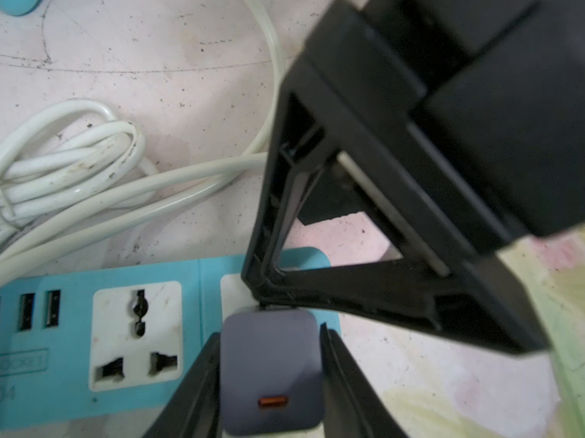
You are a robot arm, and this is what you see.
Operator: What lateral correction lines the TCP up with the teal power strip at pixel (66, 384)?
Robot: 76 millimeters left, approximately.
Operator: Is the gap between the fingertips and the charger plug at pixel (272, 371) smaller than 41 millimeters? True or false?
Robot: true
